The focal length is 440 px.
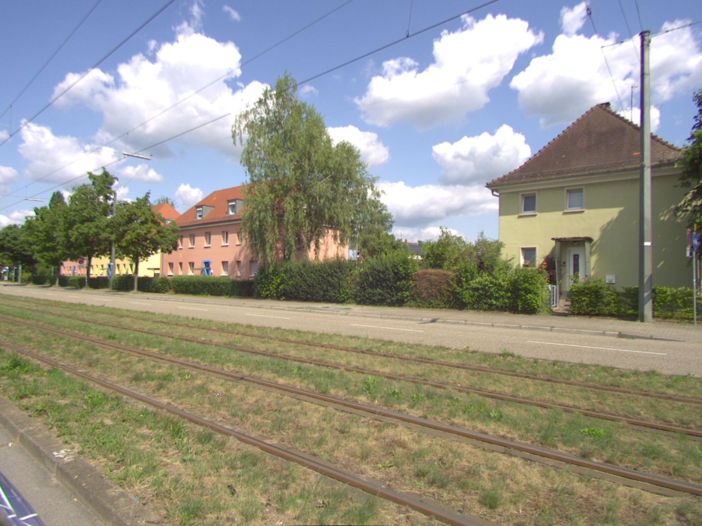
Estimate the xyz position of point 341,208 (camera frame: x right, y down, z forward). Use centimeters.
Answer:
(-72, -389, 3210)

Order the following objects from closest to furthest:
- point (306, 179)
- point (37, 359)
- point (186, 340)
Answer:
point (37, 359)
point (186, 340)
point (306, 179)

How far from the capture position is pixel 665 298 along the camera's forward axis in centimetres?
1651

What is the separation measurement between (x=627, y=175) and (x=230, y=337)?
62.4 ft

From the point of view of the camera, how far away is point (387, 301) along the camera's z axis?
939 inches

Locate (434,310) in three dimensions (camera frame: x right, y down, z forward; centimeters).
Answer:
(418, 232, 2214)

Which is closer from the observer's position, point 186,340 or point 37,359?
point 37,359

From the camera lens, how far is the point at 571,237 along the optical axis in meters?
22.2

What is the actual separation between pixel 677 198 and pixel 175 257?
39.3m

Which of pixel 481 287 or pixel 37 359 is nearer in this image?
pixel 37 359

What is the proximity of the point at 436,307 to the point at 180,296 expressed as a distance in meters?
25.5

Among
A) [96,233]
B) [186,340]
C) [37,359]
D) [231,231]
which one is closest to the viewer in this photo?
[37,359]

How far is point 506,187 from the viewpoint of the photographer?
2378 centimetres

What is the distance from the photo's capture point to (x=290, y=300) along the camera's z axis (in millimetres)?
28830

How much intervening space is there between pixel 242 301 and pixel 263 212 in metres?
8.60

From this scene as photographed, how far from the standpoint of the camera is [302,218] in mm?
28266

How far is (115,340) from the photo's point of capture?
36.9 ft

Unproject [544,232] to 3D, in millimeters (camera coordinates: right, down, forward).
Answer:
(9984, -1544, 22929)

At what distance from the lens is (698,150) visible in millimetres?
17038

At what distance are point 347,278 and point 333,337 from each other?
43.4ft

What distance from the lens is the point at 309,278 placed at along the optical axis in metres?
27.6

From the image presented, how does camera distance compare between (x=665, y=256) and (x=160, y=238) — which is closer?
(x=665, y=256)

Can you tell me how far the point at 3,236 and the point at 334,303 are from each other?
6914 centimetres
